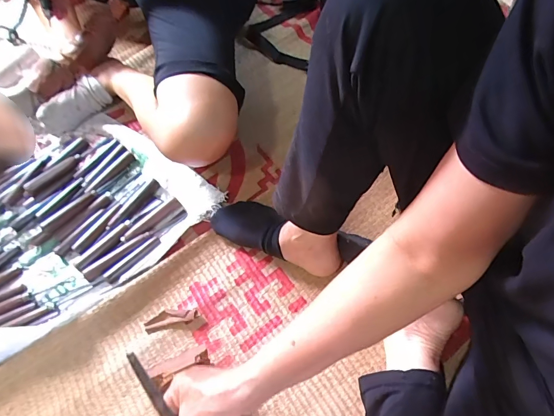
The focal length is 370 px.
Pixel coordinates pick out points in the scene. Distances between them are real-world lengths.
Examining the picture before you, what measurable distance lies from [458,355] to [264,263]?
30.2 centimetres

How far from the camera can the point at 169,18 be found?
60.8 cm

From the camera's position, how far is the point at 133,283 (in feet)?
1.902

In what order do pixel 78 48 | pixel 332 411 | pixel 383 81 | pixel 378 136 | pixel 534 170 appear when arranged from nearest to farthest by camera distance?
pixel 534 170 < pixel 383 81 < pixel 378 136 < pixel 332 411 < pixel 78 48

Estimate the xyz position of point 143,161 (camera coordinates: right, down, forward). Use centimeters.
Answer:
(-25.0, -8.7, 70.2)

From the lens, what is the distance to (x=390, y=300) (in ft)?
1.081

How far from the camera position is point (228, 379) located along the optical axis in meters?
0.372

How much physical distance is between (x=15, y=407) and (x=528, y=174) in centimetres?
65.8

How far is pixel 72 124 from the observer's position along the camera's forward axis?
73.0cm

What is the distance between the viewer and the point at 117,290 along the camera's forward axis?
57.8 centimetres

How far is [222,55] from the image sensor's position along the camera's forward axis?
58.2 cm

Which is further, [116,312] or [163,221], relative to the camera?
[163,221]

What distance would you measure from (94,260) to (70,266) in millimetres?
39

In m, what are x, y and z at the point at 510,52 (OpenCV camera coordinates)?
(0.127, -0.085, 0.205)

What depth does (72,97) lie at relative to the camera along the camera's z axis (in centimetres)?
69.7

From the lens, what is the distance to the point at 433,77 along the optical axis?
0.260m

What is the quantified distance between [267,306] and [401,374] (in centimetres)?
20.8

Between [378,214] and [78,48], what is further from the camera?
[78,48]

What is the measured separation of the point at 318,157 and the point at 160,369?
324mm

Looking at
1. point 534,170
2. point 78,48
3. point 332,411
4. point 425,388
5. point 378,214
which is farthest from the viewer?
point 78,48

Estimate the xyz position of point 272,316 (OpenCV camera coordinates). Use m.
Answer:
(-0.007, 0.163, 0.562)

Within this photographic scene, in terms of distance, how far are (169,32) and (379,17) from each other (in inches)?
18.51

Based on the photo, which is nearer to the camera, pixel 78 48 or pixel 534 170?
pixel 534 170
